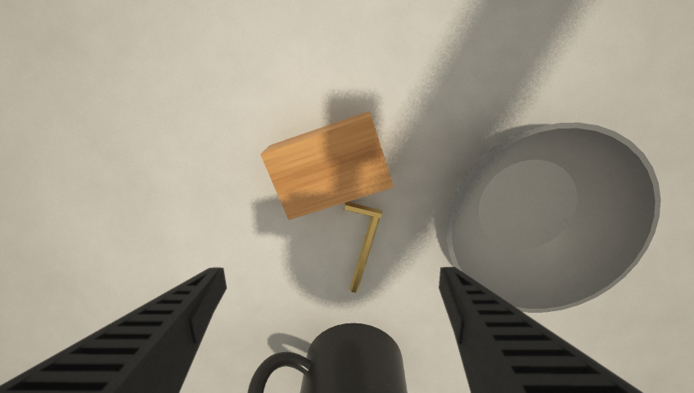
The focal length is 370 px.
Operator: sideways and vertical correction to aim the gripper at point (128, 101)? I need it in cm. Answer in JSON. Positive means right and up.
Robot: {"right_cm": -14, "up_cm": 3}
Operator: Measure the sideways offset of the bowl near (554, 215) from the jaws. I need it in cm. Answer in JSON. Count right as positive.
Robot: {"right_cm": 14}
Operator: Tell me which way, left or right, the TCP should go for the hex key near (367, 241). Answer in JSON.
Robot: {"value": "right"}
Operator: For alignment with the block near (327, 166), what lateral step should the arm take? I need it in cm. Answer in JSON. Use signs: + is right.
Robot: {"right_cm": -1}
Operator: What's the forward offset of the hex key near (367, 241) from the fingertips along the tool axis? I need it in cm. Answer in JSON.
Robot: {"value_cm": 14}
